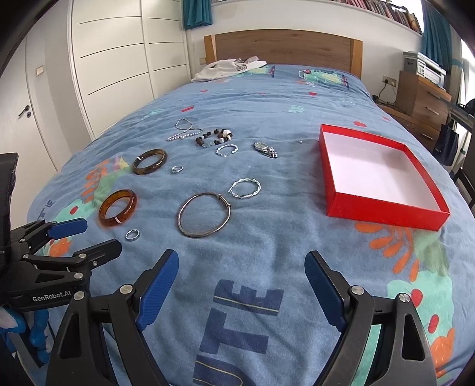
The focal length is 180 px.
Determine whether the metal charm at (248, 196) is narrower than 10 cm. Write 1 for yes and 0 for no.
1
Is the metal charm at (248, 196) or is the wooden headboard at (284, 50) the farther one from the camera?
The wooden headboard.
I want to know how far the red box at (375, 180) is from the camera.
24 cm.
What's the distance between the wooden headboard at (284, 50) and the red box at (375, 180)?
172 cm.
